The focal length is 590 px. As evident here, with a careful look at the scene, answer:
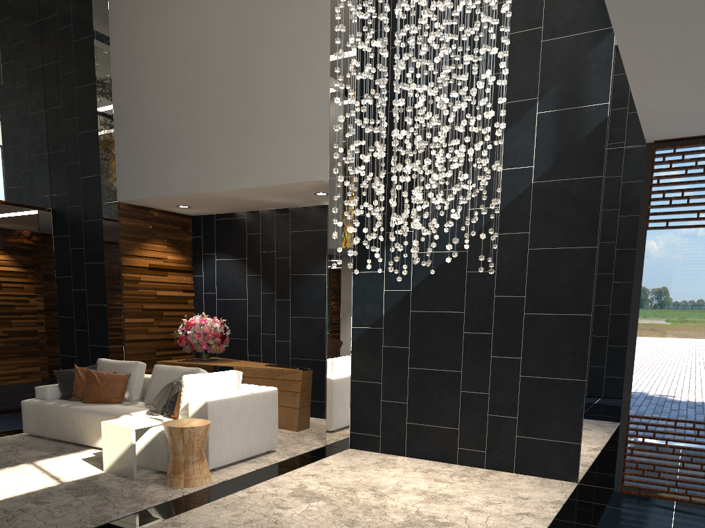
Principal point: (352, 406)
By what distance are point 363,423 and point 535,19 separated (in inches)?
154

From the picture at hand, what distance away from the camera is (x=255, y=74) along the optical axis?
634cm

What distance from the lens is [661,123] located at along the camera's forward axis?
4.11 meters

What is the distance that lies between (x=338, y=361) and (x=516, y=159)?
257 cm

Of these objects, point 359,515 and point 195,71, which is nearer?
point 359,515

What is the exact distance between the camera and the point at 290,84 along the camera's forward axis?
6.15 m

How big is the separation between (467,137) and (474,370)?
2039 millimetres

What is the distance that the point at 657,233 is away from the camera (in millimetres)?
4683

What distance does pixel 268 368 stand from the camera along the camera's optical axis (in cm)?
737

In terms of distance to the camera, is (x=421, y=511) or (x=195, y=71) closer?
(x=421, y=511)

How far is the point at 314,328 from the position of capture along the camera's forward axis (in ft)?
26.0

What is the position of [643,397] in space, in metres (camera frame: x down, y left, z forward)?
(-0.07, -2.40, 4.89)

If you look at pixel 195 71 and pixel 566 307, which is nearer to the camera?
pixel 566 307

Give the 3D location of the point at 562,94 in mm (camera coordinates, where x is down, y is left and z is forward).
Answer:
(-2574, -1733, 4892)

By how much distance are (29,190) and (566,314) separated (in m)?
7.17

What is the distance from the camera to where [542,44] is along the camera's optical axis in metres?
4.92

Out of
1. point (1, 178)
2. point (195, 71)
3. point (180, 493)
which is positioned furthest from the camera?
point (1, 178)

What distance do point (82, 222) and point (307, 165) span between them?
12.1 ft

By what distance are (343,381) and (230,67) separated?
3663 millimetres

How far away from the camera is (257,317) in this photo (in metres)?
8.38

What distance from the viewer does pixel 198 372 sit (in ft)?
20.2

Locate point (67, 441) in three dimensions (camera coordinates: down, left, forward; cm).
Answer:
(38, 309, 645)

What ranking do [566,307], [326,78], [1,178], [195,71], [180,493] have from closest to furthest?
[180,493] < [566,307] < [326,78] < [195,71] < [1,178]
